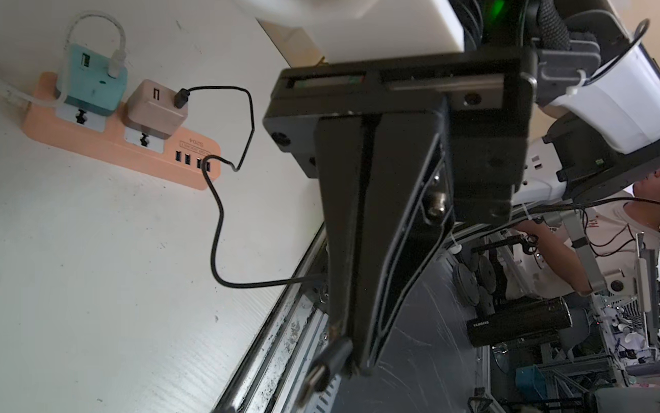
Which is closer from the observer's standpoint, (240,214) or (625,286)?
(240,214)

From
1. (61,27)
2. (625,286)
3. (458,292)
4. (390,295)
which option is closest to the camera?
(390,295)

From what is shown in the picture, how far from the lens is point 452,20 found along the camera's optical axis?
118 millimetres

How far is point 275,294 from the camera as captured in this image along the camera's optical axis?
0.442 m

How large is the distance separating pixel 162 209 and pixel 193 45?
240 mm

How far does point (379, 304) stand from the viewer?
114mm

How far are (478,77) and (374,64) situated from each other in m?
0.040

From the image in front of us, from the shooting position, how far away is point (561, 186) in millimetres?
350

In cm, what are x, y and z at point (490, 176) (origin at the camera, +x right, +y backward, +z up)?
(7.1, -14.3, 1.2)

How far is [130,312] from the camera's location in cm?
32.9

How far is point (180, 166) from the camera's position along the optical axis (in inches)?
15.33

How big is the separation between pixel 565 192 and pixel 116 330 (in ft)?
1.531

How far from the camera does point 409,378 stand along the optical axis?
0.556m

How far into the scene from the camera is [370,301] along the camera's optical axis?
110 mm

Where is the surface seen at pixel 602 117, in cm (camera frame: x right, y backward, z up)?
(20.9, -24.0, 6.4)

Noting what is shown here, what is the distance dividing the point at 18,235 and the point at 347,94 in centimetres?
30.4

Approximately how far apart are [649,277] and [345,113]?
750 mm

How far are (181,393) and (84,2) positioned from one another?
0.398 metres

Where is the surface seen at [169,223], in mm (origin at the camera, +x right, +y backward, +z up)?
(-165, -387, -19)

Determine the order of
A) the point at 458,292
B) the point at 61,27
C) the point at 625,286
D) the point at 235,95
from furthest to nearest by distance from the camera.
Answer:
the point at 458,292, the point at 625,286, the point at 235,95, the point at 61,27

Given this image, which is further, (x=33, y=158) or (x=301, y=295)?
(x=301, y=295)

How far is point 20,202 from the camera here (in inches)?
12.24
